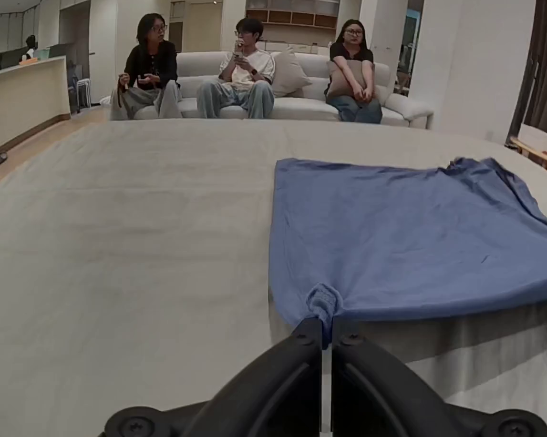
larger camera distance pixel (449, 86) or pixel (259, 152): pixel (449, 86)
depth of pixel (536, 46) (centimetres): 184
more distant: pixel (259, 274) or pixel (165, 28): pixel (165, 28)
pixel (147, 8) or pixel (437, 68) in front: pixel (437, 68)
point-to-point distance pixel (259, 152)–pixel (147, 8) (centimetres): 585
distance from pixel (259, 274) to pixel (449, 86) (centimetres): 203
